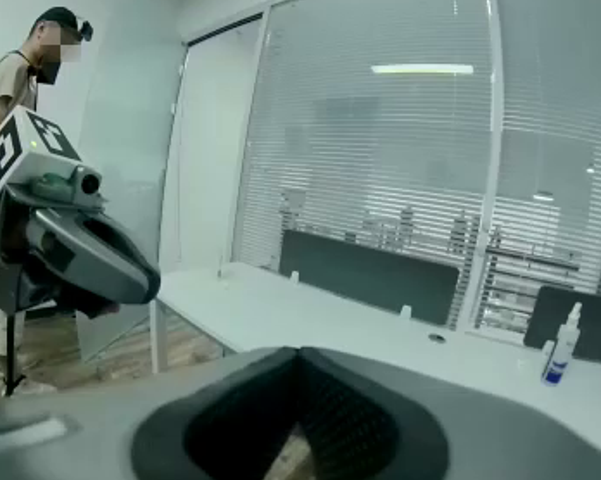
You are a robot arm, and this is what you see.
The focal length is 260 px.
- Estimate the camera's range to pixel (118, 42). (in centimetres)
- 144.6 centimeters
- Tell me the distance from the camera to pixel (410, 280). (in centimetres)
- 99.0 centimeters
- In the actual world, pixel (315, 190) is how far from pixel (411, 78) in centimetres?
- 67.4 centimeters
- Pixel (410, 280) from pixel (118, 42), distance in centimetres?
- 255.0 centimeters
